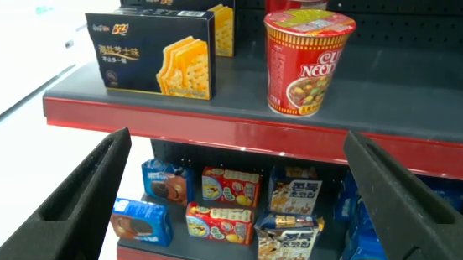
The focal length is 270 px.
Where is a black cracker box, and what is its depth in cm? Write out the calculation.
Pixel: (154, 44)
Endpoints: (96, 51), (214, 55)
Apparent size = sqrt((214 - 96)**2 + (55 - 51)**2) = 118 px
Real size ~ 14.0 cm
Distance from the camera = focal length * real size / apparent size = 270 * 14.0 / 118 = 32.0 cm
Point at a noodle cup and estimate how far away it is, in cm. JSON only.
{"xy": [309, 33], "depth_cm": 24.6}
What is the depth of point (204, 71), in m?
0.313
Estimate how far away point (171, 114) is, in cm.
30.6
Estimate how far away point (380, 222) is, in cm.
9.9
